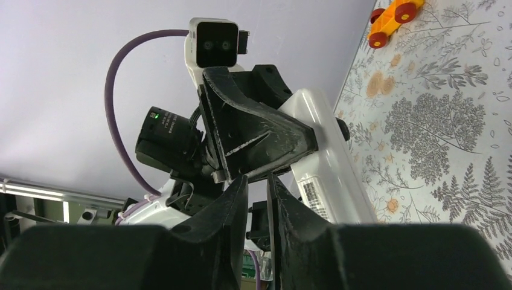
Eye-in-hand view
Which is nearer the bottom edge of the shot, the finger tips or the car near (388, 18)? the finger tips
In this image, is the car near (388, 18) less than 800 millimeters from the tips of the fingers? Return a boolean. true
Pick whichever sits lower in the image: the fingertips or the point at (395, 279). the point at (395, 279)
